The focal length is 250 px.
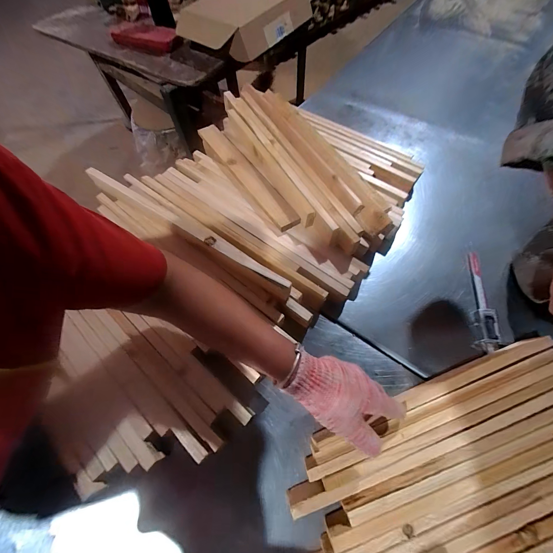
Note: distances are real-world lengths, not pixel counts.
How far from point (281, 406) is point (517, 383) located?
14.00 inches

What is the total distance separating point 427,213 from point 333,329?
1.273ft

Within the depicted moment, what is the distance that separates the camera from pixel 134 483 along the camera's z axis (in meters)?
0.391

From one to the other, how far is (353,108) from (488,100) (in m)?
0.422

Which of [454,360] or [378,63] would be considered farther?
[378,63]

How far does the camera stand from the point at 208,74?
2.818ft

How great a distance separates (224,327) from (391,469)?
0.946 ft

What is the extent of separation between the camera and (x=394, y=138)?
728mm

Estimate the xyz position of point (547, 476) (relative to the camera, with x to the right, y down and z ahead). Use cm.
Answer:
(35.0, 25.9, 32.8)

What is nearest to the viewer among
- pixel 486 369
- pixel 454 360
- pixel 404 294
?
pixel 486 369

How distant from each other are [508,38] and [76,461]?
1.712m

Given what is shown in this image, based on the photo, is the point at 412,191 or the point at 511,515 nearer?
the point at 511,515

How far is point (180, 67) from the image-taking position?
869mm

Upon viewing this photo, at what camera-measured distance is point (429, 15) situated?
3.264 feet

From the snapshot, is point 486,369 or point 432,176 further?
point 432,176

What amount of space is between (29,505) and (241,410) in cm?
34.1

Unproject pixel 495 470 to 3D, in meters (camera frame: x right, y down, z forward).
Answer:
(0.287, 0.253, 0.332)

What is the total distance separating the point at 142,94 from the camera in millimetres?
1089

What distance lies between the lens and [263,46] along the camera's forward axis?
0.866 m

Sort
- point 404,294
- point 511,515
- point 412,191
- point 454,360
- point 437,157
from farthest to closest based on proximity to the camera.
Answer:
point 437,157 → point 412,191 → point 404,294 → point 454,360 → point 511,515

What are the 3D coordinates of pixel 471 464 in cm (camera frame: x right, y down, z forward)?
(25.9, 24.9, 33.6)

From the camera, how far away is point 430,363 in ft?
1.462

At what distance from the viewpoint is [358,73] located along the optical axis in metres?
0.791
